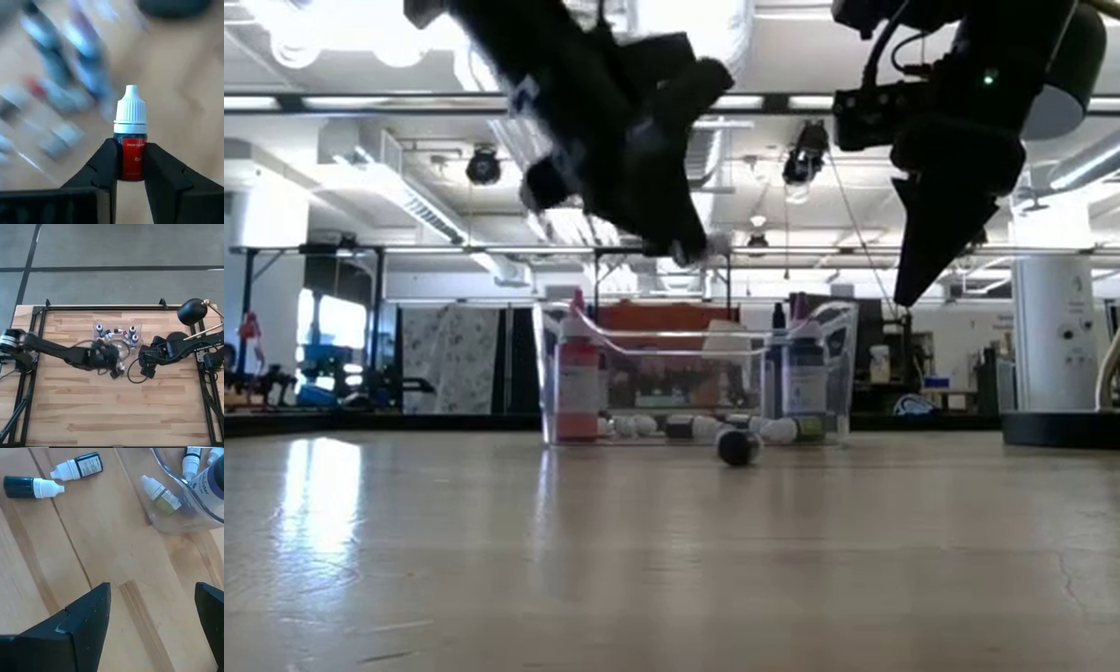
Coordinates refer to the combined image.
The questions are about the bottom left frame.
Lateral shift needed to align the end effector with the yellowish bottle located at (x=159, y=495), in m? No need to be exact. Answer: 0.01 m right
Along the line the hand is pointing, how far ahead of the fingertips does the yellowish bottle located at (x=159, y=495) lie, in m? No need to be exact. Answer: 0.11 m
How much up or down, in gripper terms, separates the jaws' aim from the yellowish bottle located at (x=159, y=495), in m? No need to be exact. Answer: 0.05 m up
